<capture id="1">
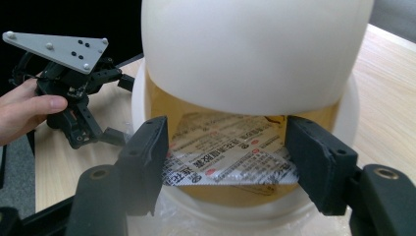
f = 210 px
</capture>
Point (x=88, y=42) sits 24cm from the camera.
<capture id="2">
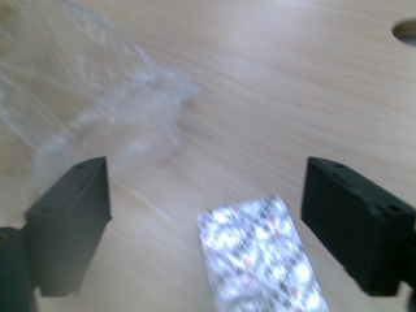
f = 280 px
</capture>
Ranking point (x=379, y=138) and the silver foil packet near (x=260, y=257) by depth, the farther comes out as point (x=379, y=138).
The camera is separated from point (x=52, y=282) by 6cm.
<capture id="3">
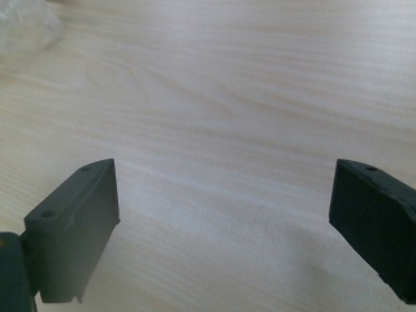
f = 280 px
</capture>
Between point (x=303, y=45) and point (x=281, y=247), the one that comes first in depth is point (x=281, y=247).
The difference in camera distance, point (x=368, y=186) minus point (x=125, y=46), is -14cm.
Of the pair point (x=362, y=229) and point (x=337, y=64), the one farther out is point (x=337, y=64).
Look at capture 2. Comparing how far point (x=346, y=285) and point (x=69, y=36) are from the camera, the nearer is point (x=346, y=285).
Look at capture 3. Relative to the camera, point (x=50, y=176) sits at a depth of 16cm.
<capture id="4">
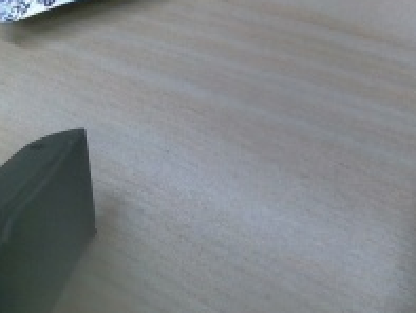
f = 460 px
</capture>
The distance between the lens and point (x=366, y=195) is 11cm.
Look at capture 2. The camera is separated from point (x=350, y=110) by 24cm.
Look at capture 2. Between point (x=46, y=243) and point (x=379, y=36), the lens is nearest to point (x=46, y=243).
